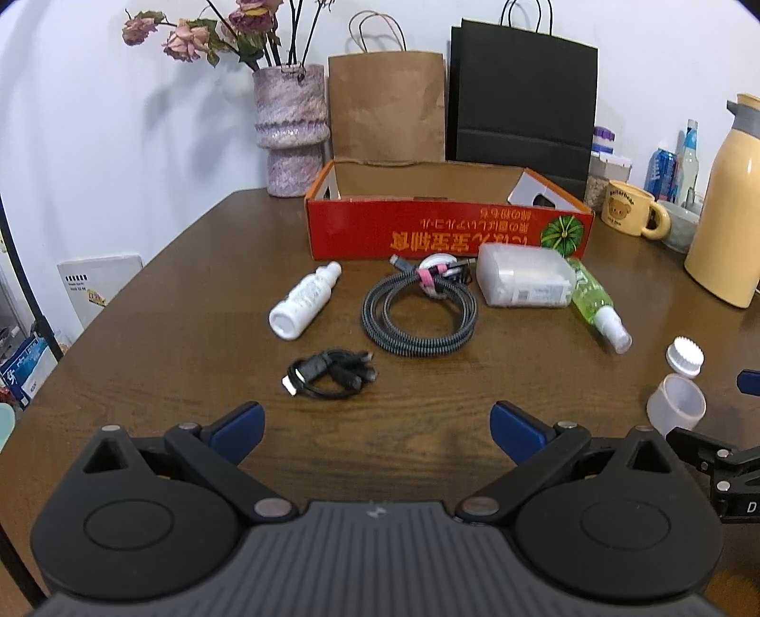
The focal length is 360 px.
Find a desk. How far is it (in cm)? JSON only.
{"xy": [142, 341], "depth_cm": 27.3}
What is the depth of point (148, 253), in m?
0.80
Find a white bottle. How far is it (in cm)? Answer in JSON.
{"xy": [303, 301], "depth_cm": 27.5}
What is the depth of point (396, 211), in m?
0.35
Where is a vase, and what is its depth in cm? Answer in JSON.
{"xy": [289, 131], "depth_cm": 51.7}
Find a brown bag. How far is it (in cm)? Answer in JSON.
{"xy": [386, 107], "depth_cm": 54.2}
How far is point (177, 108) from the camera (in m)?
0.59
